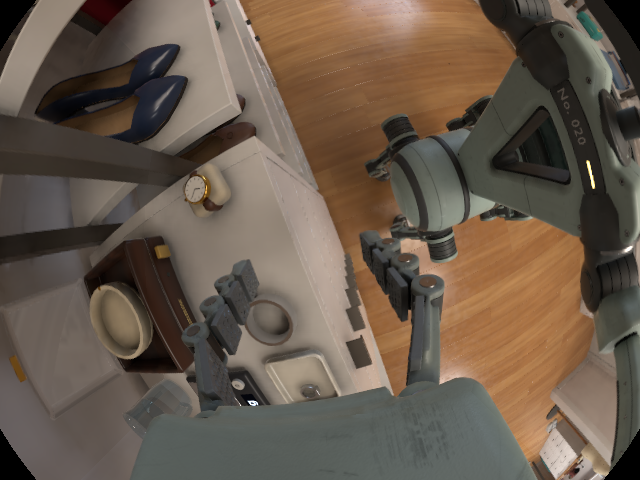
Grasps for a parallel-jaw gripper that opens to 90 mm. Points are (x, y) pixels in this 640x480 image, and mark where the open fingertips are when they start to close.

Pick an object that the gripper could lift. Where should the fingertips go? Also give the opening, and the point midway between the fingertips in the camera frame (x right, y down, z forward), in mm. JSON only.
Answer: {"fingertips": [[205, 226], [217, 156]], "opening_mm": 83, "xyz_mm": [-127, -56, 235]}

